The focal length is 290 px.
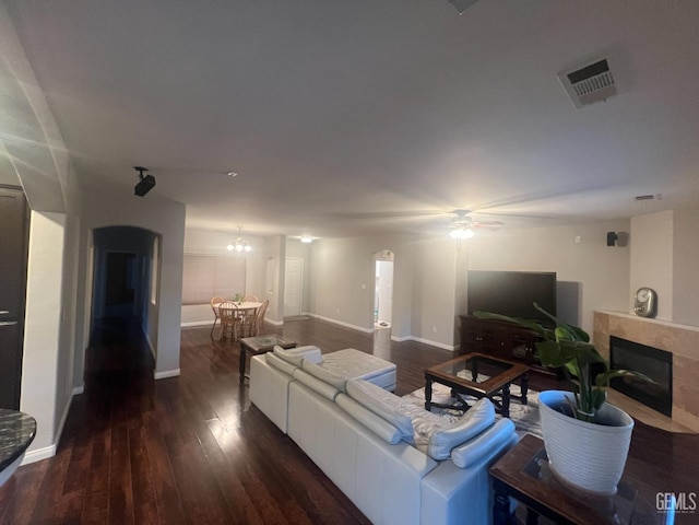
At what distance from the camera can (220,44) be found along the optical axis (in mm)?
1161

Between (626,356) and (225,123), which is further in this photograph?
(626,356)

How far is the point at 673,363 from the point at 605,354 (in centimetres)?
85

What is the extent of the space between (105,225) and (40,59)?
125 inches

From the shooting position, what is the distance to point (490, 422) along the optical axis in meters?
2.01

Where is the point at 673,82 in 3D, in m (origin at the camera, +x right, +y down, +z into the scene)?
(1.44, -0.80, 1.30)

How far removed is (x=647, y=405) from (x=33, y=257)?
710 cm

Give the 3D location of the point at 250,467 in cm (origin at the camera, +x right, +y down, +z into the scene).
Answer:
(-83, 172, 246)

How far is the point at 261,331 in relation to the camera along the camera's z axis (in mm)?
7500

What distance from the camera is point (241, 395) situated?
3832mm

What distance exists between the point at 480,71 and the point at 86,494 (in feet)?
11.9

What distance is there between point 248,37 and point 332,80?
39cm

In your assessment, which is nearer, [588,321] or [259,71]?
[259,71]

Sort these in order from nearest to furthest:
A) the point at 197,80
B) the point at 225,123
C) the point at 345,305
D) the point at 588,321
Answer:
the point at 197,80 → the point at 225,123 → the point at 588,321 → the point at 345,305

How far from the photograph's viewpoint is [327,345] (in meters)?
6.50

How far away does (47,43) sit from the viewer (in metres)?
1.18

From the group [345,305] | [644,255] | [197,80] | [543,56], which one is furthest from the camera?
[345,305]

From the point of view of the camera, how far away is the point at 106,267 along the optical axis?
8602 mm

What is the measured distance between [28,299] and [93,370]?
270 cm

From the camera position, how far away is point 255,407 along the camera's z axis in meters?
3.52

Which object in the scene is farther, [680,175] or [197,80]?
[680,175]

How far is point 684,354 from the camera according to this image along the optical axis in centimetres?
350

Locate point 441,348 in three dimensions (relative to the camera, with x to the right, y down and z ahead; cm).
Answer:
(202, 188, 640)
